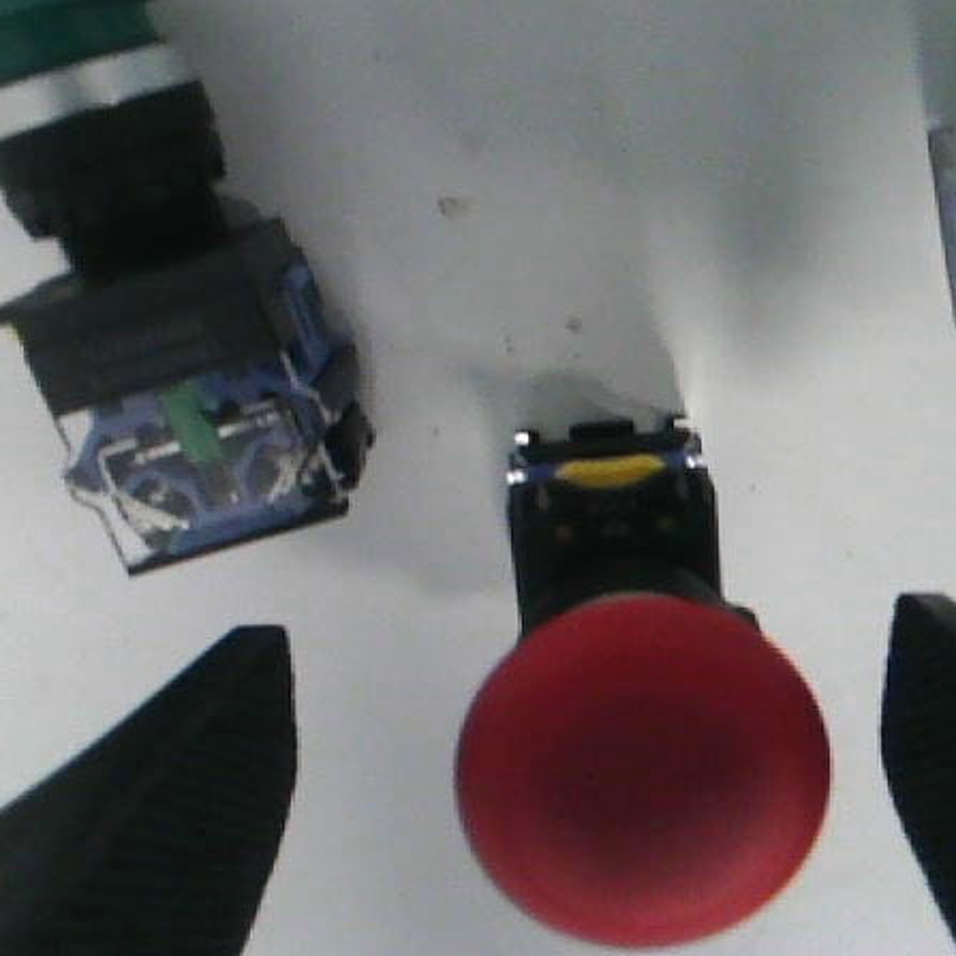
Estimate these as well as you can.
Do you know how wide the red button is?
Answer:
About 1.4 inches across.
